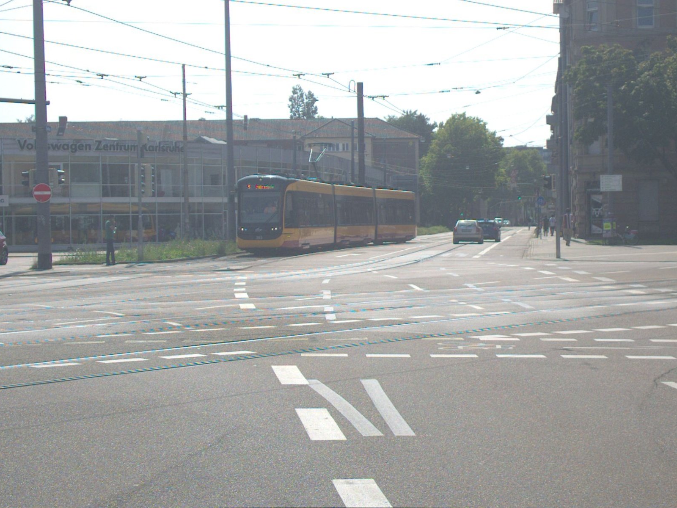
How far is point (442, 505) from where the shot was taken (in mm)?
7946

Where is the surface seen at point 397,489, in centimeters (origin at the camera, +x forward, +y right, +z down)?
(847, 34, 136)

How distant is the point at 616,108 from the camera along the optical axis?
74.6 meters

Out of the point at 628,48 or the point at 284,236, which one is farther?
the point at 628,48

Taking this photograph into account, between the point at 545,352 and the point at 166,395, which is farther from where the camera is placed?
the point at 545,352

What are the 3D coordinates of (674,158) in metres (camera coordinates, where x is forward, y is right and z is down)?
(76.01, 17.59, -4.94)

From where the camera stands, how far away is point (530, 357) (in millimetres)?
15547

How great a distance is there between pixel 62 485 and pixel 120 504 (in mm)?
616

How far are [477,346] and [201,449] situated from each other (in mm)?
7264

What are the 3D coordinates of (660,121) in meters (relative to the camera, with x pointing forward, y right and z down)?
(73.63, 16.31, -6.68)

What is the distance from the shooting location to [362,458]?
9419 mm

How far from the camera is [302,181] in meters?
61.5

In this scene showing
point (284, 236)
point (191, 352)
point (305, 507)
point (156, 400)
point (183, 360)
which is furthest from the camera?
point (284, 236)

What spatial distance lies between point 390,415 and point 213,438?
1.63m

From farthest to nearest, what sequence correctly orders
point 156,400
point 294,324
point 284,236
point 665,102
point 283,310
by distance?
1. point 665,102
2. point 284,236
3. point 283,310
4. point 294,324
5. point 156,400

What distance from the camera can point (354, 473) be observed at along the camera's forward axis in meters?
8.87

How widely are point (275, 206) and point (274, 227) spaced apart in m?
1.85

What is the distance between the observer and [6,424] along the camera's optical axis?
1057 centimetres

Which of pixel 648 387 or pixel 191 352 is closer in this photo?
pixel 648 387

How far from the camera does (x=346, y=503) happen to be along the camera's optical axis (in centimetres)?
794

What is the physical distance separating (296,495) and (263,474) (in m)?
0.66

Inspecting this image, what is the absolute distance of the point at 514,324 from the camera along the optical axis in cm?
1939

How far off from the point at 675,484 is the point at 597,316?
12323mm
